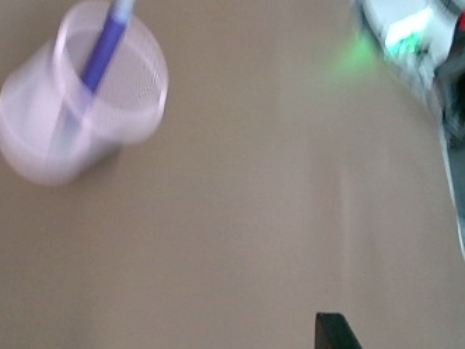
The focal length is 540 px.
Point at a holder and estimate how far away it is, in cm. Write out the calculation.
Pixel: (67, 136)
Endpoints: (18, 173), (148, 31)
Size in the image = √((148 - 18)² + (173 - 31)²) = 193 px
Real size ≈ 14.0 cm
Depth = focal length · real size / size in the image = 540 · 14.0 / 193 = 39.2 cm
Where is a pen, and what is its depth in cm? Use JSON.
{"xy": [107, 39], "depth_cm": 34.7}
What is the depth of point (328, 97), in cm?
76.8
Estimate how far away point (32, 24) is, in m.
0.462
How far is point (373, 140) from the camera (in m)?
0.807
